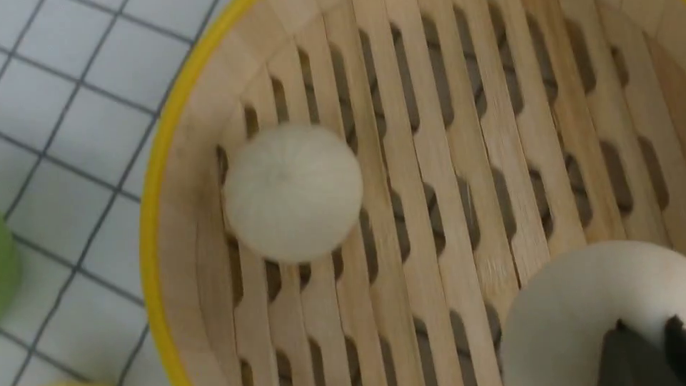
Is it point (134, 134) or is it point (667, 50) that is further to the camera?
point (134, 134)

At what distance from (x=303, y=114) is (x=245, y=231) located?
0.064 m

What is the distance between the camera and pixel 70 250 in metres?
0.352

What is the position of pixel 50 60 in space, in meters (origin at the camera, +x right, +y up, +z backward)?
(-0.172, 0.078, -0.403)

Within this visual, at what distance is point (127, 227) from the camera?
1.131ft

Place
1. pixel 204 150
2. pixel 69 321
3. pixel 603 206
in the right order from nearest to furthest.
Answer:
pixel 603 206, pixel 204 150, pixel 69 321

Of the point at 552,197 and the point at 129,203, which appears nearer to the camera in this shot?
the point at 552,197

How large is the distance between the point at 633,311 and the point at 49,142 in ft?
1.155

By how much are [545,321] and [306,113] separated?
0.616ft

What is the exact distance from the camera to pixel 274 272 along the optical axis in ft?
0.872

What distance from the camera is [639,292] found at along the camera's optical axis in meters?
0.110

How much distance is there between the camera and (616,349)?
93 mm

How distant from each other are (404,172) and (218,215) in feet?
0.267

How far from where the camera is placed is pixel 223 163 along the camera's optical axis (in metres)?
0.290

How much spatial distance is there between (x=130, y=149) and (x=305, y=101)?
4.78 inches

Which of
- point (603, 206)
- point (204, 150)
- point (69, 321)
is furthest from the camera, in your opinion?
point (69, 321)

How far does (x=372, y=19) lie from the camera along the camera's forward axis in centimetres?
29.3

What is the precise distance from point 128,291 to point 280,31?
0.495ft

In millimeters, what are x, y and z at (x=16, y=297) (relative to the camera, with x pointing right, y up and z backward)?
(-171, -56, -354)

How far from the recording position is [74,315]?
0.338 metres

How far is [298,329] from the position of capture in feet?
0.832

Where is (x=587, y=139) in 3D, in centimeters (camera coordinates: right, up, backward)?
(9.5, 2.1, -24.7)

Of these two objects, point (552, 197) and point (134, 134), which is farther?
point (134, 134)
